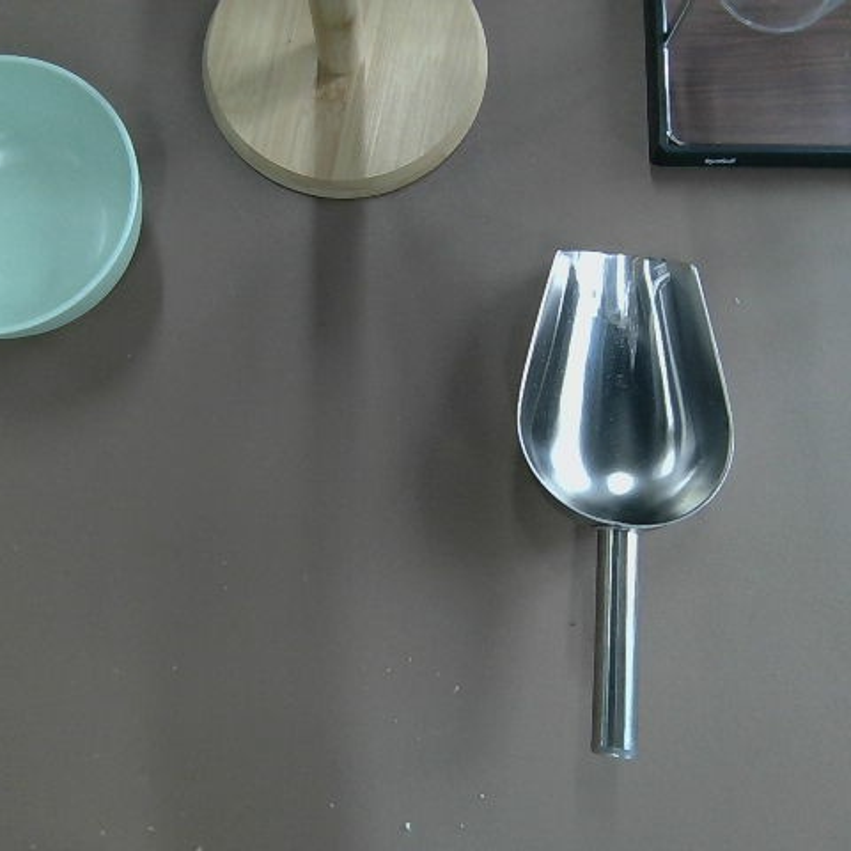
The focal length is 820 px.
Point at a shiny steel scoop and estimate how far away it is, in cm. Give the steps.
Location: (623, 398)
Edges: (624, 256), (624, 757)
Size in pixels = 757 - 256 = 501 px
Physical size ~ 23.5 cm
Depth = focal length * physical size / size in pixels = 820 * 23.5 / 501 = 38.5 cm
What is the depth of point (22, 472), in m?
0.407
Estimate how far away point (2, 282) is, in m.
0.413
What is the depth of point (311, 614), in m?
0.397
